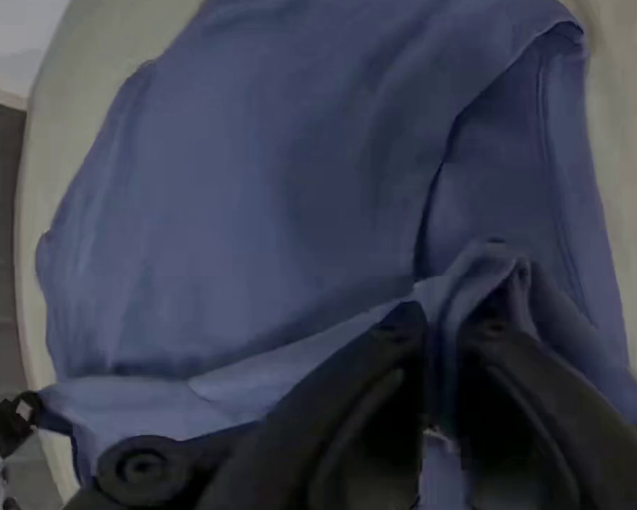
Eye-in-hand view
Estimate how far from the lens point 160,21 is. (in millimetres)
Approximately 311 mm
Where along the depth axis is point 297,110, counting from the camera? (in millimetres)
Approximately 177 mm
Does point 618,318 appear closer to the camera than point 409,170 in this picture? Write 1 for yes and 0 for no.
1
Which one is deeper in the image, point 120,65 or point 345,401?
Point 120,65
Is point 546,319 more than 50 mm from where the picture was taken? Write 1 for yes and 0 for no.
1
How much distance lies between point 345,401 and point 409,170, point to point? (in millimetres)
Approximately 91 mm
